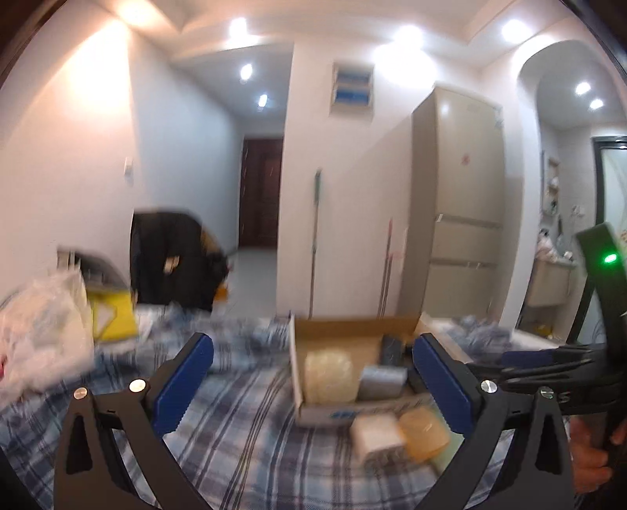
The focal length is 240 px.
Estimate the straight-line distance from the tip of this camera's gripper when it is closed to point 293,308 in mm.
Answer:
1767

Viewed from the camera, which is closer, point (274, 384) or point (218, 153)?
point (274, 384)

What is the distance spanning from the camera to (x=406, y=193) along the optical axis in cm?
162.1

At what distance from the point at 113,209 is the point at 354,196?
1.841 metres

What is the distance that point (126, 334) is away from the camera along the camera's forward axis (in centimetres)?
28.5

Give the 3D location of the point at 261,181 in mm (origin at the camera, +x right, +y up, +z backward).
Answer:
(-940, 1517, -4157)

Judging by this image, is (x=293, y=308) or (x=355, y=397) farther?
(x=293, y=308)

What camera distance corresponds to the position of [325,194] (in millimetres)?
1659

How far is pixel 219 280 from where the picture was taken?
4.640 feet

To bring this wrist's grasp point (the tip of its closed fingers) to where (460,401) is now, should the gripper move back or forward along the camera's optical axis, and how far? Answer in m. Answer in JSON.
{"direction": "back", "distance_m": 0.069}

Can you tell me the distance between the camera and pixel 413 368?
298mm

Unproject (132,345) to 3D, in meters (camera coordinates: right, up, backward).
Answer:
(-0.276, -0.123, -0.275)

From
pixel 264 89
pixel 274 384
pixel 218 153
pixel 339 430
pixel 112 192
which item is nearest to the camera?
pixel 339 430

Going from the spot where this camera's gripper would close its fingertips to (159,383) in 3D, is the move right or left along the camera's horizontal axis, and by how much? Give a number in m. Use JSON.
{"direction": "left", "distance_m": 0.055}

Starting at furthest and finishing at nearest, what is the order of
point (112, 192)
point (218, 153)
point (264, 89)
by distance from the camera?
point (218, 153), point (264, 89), point (112, 192)

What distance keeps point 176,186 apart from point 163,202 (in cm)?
28.1

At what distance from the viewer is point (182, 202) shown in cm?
237.5

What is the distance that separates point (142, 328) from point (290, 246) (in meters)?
1.452

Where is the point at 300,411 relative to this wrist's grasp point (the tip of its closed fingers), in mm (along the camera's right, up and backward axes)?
(-13, -113, -80)

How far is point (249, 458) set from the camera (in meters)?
0.166

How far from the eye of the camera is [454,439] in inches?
6.98

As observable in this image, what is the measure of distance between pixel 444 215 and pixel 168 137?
2.494 m

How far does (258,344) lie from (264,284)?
2.476 meters

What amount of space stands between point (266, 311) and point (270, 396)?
1.905 meters

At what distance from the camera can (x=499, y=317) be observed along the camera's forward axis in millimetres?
1389

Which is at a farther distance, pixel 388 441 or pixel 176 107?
pixel 176 107

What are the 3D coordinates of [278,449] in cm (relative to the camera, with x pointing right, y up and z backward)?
(-3.6, -18.6, -18.8)
